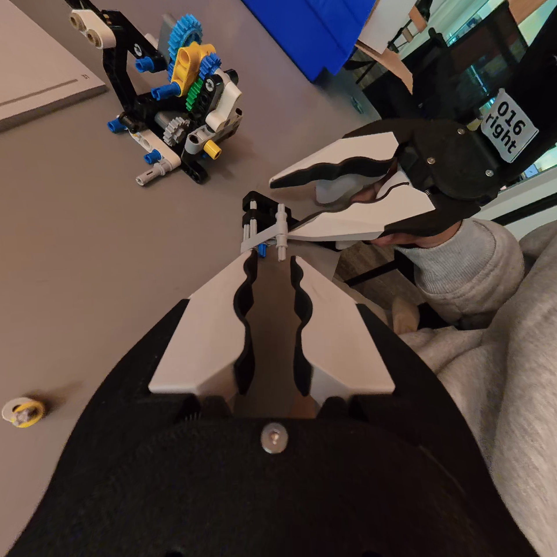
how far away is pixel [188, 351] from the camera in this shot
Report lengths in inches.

2.9 inches

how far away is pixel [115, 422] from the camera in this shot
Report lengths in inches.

2.2 inches

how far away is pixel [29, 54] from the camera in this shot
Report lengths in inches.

4.8 inches

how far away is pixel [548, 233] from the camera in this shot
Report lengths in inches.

9.1 inches

